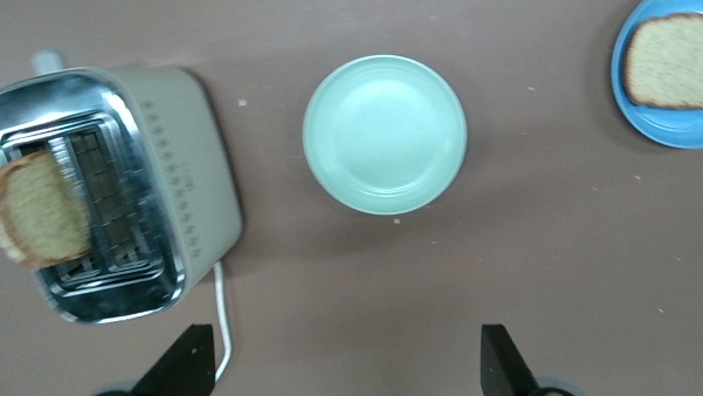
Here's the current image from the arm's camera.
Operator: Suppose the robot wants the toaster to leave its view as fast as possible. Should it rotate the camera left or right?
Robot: right
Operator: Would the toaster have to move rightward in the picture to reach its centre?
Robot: yes
